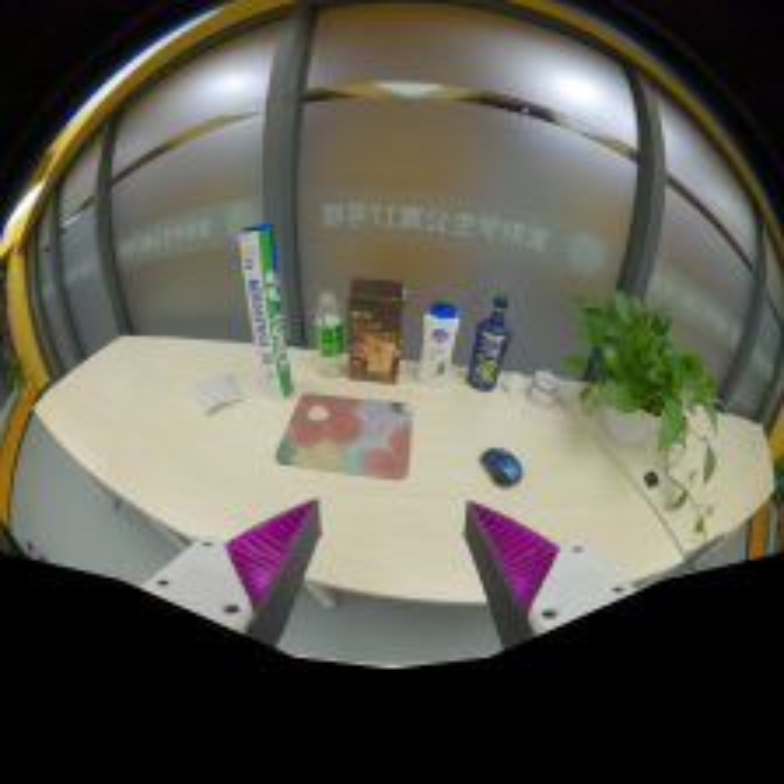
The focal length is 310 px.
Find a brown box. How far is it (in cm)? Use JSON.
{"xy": [376, 327], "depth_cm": 65.4}
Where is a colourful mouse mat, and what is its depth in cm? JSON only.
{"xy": [344, 432], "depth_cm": 61.4}
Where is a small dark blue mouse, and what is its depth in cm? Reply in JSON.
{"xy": [502, 467], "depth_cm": 52.2}
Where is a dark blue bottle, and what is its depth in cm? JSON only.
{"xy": [491, 341], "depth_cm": 65.7}
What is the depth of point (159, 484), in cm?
46.2
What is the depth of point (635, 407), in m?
0.464
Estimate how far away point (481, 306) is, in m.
0.814
